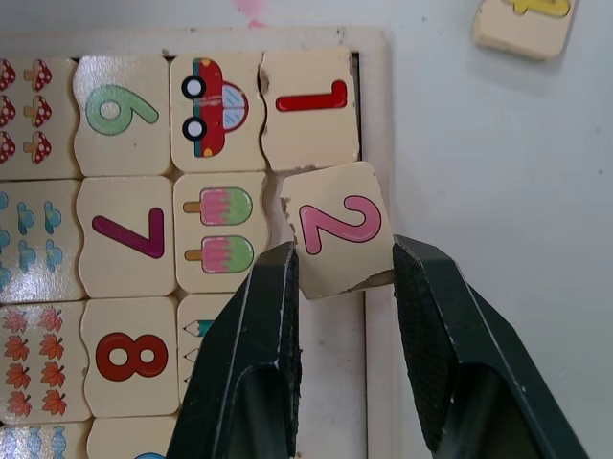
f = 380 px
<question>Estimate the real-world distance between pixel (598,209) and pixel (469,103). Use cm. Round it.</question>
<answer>Roughly 5 cm in a straight line.</answer>
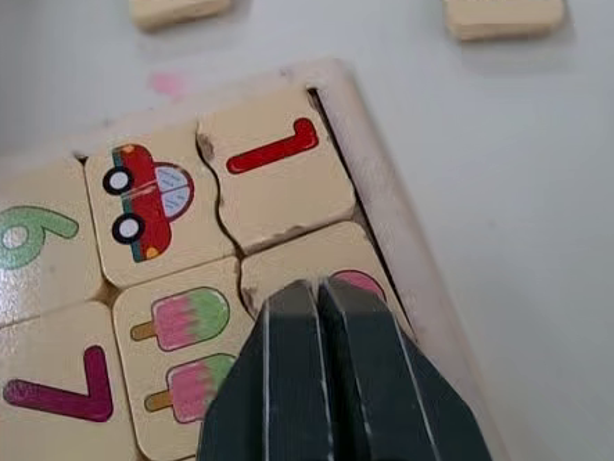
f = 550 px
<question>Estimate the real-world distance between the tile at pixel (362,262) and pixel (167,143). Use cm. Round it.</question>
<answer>Roughly 5 cm in a straight line.</answer>
